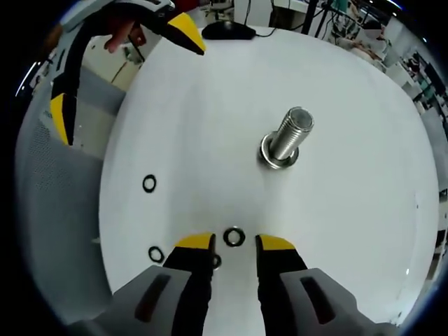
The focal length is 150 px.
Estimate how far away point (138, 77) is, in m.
0.194
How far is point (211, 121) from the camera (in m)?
0.156
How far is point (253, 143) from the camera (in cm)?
14.7
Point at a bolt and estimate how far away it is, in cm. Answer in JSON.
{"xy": [286, 137], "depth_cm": 9.3}
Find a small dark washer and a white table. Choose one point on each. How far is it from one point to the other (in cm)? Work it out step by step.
Small dark washer: pixel (234, 237), depth: about 12.3 cm
White table: pixel (350, 232), depth: about 11.6 cm
Difference in the image plane: about 13.3 cm
Depth difference = 12.3 - 11.6 = 0.7 cm
Total distance = sqrt(difference in the image plane^2 + depth difference^2) = sqrt(13.3^2 + 0.7^2) = 13.3 cm
